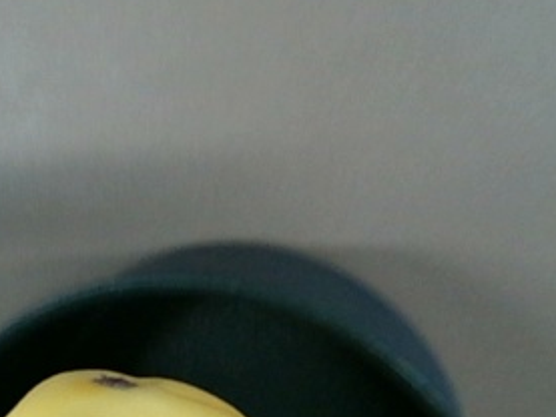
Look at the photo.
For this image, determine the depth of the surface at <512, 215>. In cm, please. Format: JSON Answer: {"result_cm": 27}
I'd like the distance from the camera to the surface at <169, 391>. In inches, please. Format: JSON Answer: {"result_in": 6}
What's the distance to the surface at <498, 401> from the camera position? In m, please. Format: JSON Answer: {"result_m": 0.28}
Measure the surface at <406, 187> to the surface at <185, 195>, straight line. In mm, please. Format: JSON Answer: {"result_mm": 78}
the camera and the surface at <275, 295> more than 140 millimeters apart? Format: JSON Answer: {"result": true}
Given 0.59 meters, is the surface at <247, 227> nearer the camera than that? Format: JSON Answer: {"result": true}
